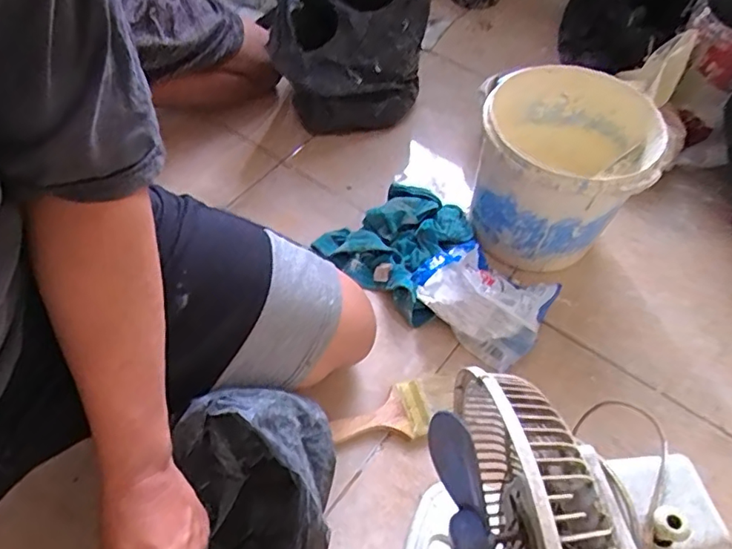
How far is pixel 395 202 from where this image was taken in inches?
31.18

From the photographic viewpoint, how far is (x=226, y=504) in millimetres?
497

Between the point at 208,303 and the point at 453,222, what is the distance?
1.329 feet

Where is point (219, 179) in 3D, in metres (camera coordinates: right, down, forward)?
(-0.240, -0.155, 0.893)

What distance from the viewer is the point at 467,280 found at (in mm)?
660

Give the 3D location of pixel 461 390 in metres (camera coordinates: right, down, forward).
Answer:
(0.075, 0.091, 0.436)

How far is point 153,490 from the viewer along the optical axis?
419mm

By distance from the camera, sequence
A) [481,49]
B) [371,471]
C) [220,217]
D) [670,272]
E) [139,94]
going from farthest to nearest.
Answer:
1. [481,49]
2. [670,272]
3. [371,471]
4. [220,217]
5. [139,94]

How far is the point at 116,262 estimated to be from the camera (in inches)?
14.31

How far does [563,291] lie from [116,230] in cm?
58.7

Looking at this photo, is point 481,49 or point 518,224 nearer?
point 518,224

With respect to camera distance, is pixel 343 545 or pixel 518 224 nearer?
pixel 343 545

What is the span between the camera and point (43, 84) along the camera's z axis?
276 millimetres

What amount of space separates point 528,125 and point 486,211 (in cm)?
19.4

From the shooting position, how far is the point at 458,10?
1.161 meters

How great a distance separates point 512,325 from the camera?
0.681 metres

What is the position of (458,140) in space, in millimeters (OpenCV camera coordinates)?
(153, -223, 924)

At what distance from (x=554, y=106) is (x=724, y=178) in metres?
0.304

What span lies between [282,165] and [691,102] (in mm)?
645

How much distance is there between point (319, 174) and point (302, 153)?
0.055 m

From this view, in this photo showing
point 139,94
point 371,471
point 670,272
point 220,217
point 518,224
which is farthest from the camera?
point 670,272

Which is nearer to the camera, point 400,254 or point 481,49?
point 400,254

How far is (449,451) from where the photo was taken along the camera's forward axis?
1.245 feet
